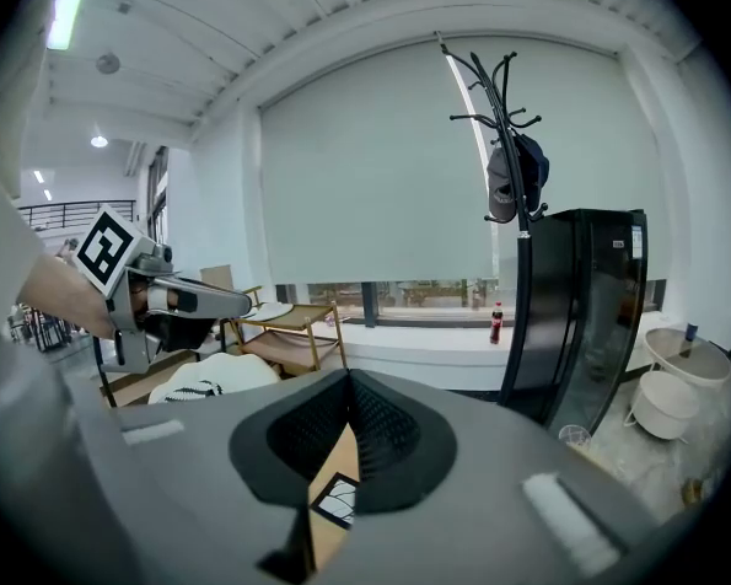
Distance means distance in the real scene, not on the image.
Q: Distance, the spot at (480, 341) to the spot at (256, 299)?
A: approximately 1443 mm
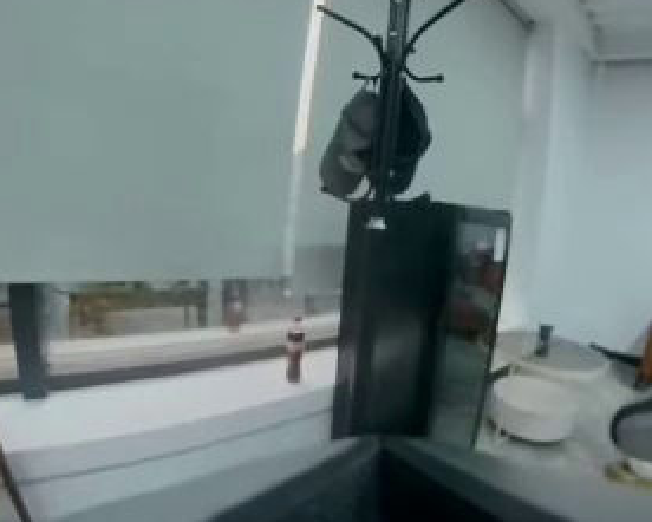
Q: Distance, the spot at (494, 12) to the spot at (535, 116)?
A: approximately 705 mm
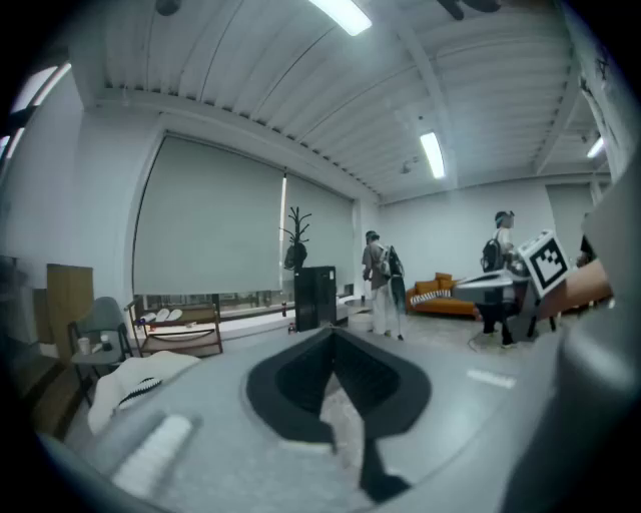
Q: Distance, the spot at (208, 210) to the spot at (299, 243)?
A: approximately 1067 mm
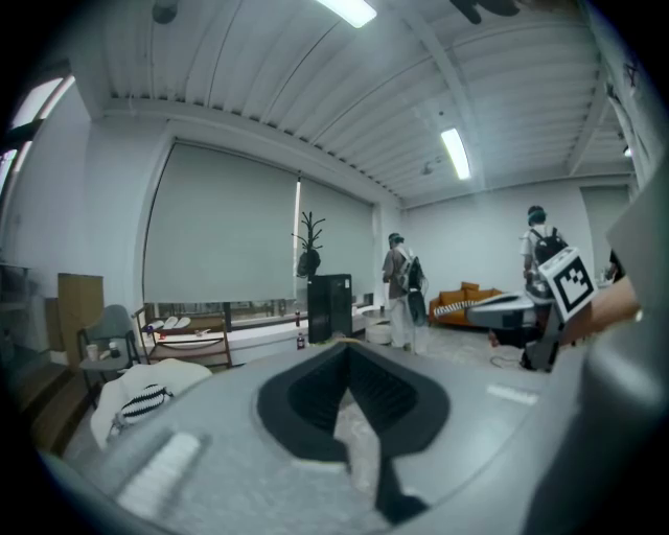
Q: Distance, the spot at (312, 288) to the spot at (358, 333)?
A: approximately 1268 mm
